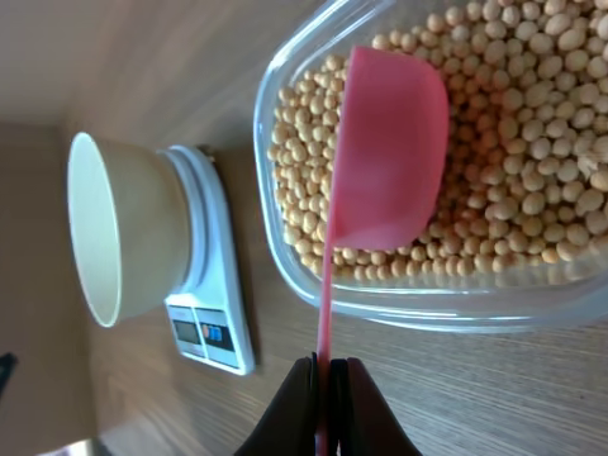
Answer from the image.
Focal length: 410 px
What depth would a depth sensor at the camera report for the pink plastic scoop seen at (385, 152)? A rough figure will do.
126 millimetres
Find the distance between the surface at (359, 322) and the camera. A rough figure will do.
260 millimetres
How far is the small round tan-beige beans seen at (537, 141) from where the picture was taken? A rough figure will do.
130 millimetres
what is distance between the small round tan-beige beans seen at (537, 141) and the pink plastic scoop seen at (385, 152)
A rough figure will do.
52 millimetres
Does the camera see the surface at (527, 366) at a greater distance than the surface at (518, 324)? Return a boolean.
true
Please identify which of the surface at (148, 205) and the surface at (385, 129) is nearest the camera.
the surface at (385, 129)
Please verify whether the lens is less than 300 millimetres from the surface at (556, 113). Return a boolean.
true
How far back from the lens is the surface at (423, 113)? A rough figure will do.
128 millimetres
